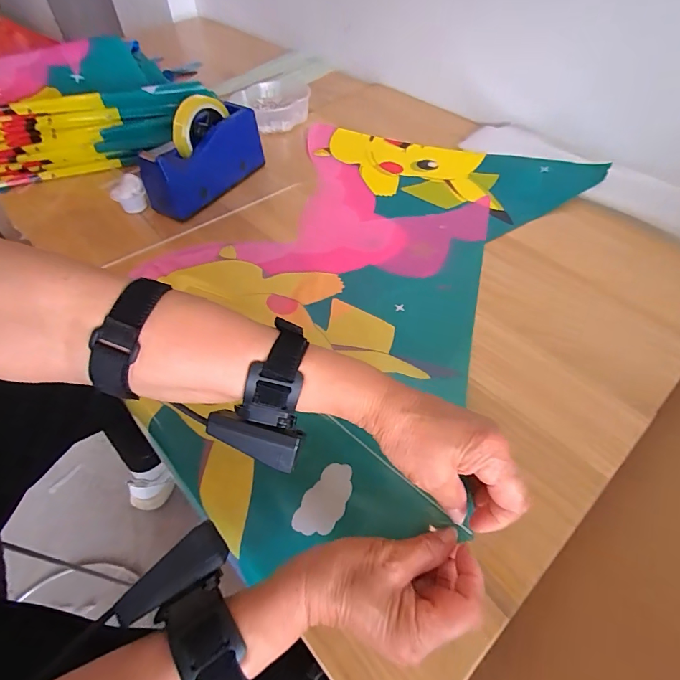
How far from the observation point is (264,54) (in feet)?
3.886

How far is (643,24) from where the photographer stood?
1.449 feet

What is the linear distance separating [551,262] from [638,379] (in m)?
0.190

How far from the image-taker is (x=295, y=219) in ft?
2.093

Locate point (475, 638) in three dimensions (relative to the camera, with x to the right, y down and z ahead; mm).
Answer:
(103, 225, 309)

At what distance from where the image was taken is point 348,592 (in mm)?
248

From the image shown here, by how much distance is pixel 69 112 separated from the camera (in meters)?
0.729

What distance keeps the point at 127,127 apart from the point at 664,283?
88.4 centimetres

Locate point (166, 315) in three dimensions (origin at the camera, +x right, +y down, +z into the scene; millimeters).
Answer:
(-108, -15, 254)

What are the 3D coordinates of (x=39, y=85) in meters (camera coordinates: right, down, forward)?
(-0.589, -0.499, 0.800)

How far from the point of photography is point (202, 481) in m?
0.383

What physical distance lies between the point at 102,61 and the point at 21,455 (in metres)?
0.780

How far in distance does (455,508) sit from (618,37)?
55.9 cm

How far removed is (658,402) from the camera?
432 millimetres

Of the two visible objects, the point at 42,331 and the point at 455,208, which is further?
the point at 455,208

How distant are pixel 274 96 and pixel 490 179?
507mm

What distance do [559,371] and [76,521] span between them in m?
0.973

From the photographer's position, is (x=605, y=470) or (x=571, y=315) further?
(x=571, y=315)

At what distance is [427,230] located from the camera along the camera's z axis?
612mm

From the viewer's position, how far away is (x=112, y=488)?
0.925 metres

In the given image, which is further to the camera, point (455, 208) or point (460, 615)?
point (455, 208)

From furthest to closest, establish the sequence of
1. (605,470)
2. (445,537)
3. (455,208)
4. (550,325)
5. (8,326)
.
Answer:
1. (455,208)
2. (550,325)
3. (605,470)
4. (445,537)
5. (8,326)

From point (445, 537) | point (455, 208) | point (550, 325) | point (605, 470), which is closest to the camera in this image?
point (445, 537)
